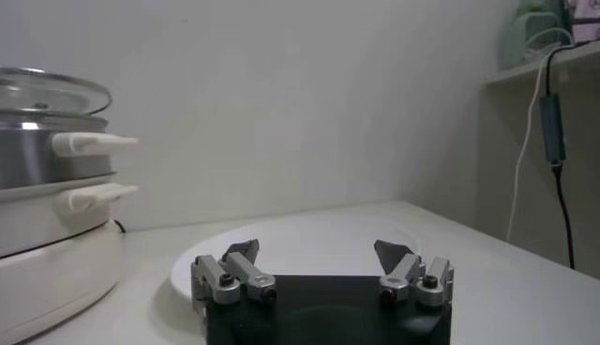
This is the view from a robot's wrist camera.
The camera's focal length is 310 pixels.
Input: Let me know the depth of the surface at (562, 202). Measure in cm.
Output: ~66.7 cm.
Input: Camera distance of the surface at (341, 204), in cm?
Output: ~76.8 cm.
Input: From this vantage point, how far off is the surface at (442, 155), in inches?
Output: ~31.0 in.
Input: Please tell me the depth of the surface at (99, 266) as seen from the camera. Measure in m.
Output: ~0.361 m.
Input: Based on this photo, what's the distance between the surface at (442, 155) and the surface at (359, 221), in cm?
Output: ~33.1 cm.
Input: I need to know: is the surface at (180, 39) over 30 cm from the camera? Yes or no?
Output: Yes.
